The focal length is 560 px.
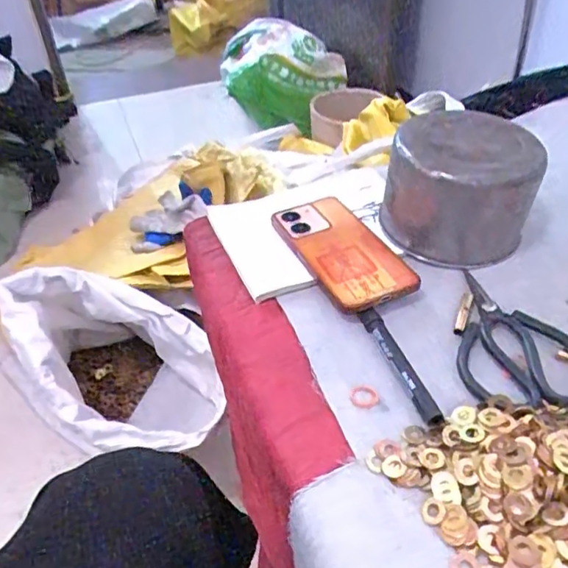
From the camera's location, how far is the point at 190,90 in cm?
140.8

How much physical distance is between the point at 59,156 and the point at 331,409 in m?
0.938

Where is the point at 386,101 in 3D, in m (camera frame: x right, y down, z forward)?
(0.159, -0.283, 0.863)

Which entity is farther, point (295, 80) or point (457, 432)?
point (295, 80)

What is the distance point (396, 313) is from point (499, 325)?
83 millimetres

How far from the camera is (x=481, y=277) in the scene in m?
0.490

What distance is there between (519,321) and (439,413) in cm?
11.3

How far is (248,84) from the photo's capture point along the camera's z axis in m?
1.341

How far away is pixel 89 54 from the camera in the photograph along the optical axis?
1365 mm

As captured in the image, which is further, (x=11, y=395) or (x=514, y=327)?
(x=11, y=395)

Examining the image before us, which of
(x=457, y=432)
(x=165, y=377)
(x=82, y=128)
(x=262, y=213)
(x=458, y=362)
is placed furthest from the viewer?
(x=82, y=128)

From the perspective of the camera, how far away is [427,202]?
0.479 meters

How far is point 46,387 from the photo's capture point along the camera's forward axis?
65.1 centimetres

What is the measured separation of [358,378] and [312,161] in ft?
2.382

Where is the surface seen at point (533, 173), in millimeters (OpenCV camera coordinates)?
(208, -92, 464)

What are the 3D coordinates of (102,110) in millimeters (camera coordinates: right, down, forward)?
(-459, -438, 1410)

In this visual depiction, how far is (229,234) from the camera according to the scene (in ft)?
1.827

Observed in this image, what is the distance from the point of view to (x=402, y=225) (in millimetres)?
521

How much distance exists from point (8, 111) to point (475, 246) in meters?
0.848

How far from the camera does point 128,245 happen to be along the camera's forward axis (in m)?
0.985

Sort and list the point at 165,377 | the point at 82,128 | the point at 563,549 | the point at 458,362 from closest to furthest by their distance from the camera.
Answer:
1. the point at 563,549
2. the point at 458,362
3. the point at 165,377
4. the point at 82,128

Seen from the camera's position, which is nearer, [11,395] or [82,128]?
[11,395]

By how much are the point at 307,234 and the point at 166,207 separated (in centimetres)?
54.2
